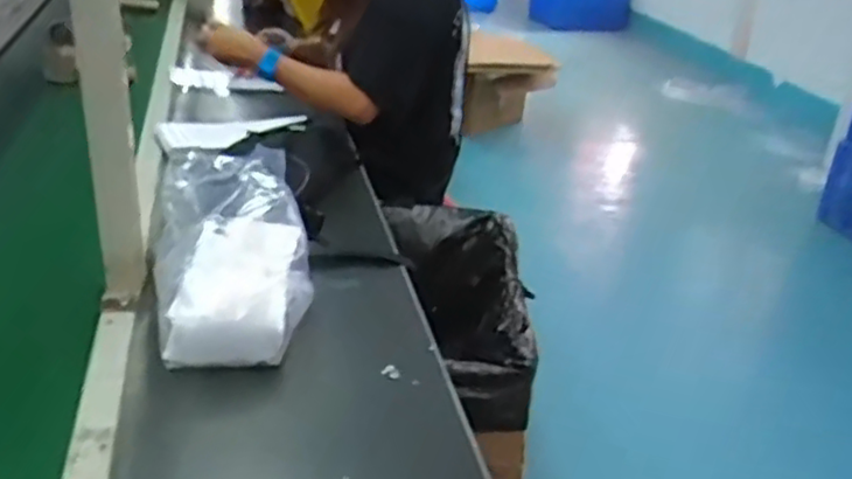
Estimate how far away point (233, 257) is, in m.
0.824
